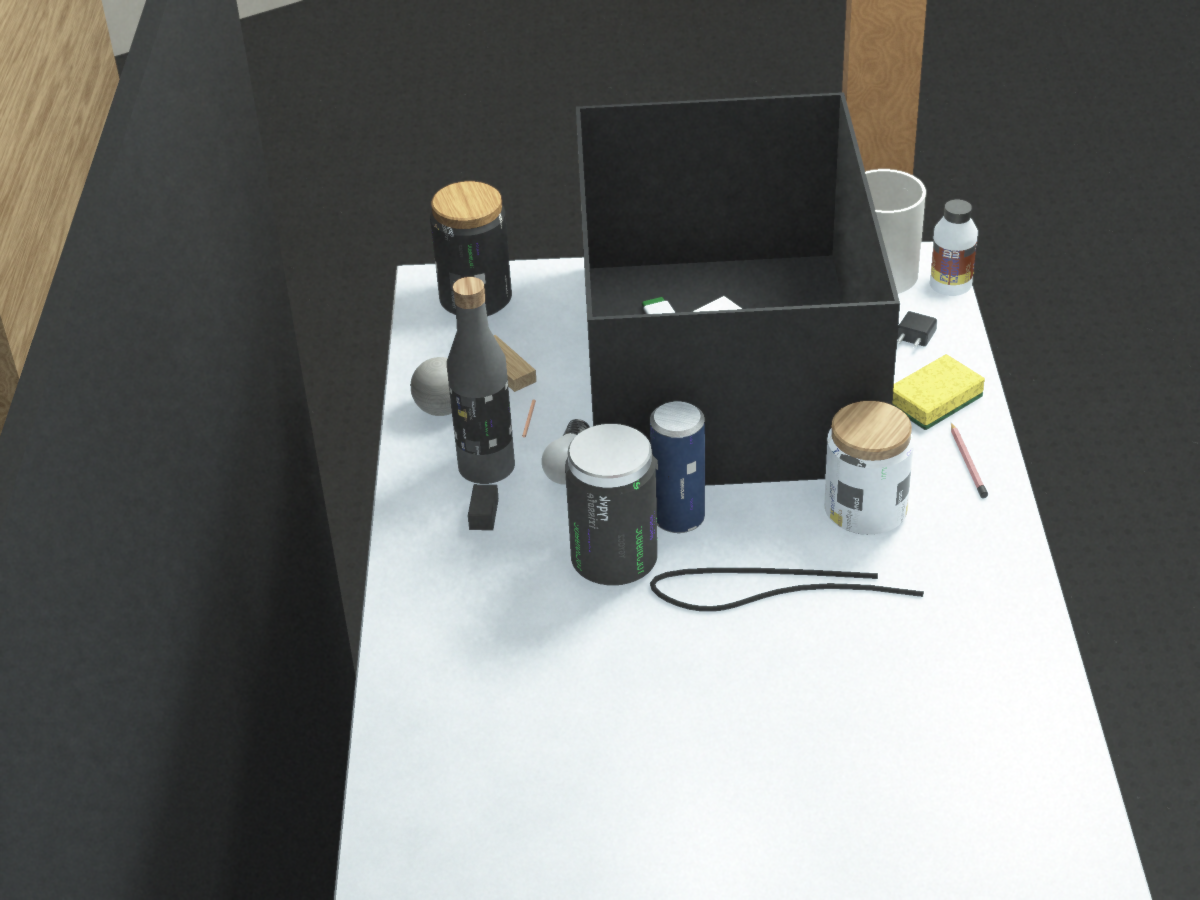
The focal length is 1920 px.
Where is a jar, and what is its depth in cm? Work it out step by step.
Pixel: (868, 467)
Edges: (865, 534), (872, 401)
Size in the image = √((872 - 865)² + (534 - 401)²) = 133 px
Actual size ≈ 13.2 cm
Depth = focal length × actual size / size in the image = 1920 × 13.2 / 133 = 190.6 cm
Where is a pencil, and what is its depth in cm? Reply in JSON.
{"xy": [969, 462], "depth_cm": 198.0}
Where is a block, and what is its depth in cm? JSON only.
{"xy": [483, 507], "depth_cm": 193.5}
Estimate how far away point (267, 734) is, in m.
2.080
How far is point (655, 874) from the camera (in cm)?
161.0
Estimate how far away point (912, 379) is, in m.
2.059
